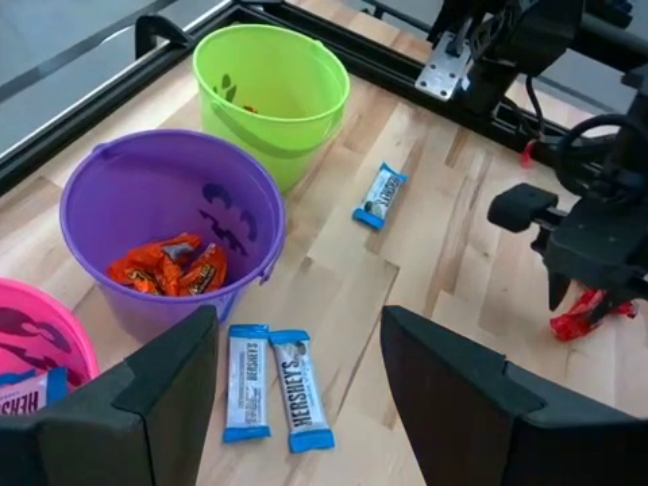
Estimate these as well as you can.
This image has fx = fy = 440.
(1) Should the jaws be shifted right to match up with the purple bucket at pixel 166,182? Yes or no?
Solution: No.
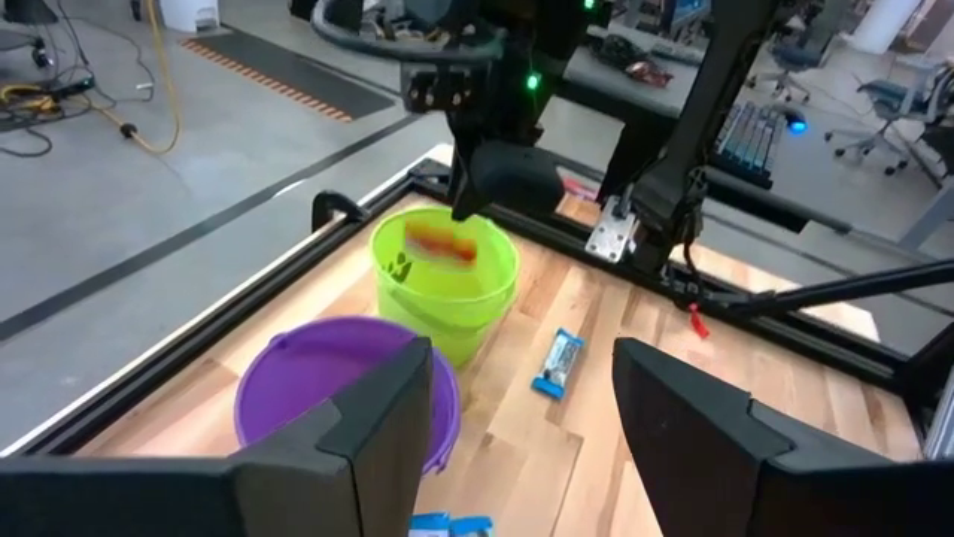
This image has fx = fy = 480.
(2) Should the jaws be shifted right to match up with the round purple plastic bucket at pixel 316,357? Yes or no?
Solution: No.
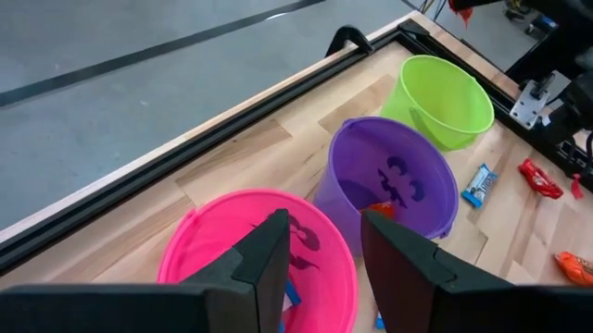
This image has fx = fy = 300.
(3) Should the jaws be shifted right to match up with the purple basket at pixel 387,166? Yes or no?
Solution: Yes.
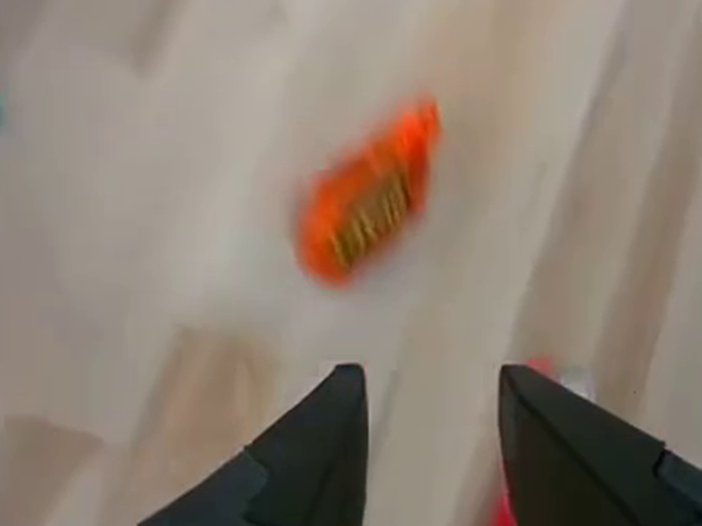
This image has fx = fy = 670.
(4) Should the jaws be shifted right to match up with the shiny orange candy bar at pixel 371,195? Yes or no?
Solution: No.
